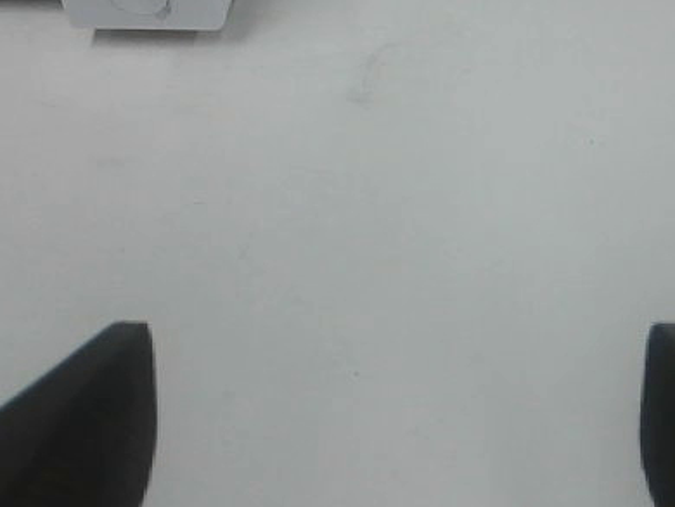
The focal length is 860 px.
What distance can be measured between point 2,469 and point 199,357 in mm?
321

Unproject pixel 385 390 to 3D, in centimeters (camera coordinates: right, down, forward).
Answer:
(2.1, 5.9, 38.5)

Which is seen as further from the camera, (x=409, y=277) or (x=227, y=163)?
(x=227, y=163)

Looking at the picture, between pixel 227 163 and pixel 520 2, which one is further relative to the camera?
pixel 520 2

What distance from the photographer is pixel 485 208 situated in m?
0.439

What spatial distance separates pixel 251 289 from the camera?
421mm

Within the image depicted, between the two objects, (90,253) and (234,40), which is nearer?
(90,253)

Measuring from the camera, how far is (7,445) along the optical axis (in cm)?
8.8

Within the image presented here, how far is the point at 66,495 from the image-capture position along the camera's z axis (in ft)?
0.310

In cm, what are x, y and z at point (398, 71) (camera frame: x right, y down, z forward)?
(3.6, -10.8, 50.4)

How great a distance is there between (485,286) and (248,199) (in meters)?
0.132

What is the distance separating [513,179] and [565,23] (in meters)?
0.136

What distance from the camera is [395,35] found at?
525 millimetres

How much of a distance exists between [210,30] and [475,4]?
0.169 m

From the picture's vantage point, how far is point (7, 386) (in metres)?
0.402

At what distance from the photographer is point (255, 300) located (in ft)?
1.369

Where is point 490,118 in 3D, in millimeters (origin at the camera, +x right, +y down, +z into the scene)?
(86, -75, 476)

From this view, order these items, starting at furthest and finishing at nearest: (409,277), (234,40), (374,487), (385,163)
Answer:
(234,40) > (385,163) > (409,277) > (374,487)

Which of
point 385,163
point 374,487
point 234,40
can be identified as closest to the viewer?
point 374,487

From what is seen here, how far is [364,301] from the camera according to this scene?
0.412m

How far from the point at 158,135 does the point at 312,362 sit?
17.1 cm

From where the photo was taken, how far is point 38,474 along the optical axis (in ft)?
0.285

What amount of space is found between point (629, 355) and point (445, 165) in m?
0.138
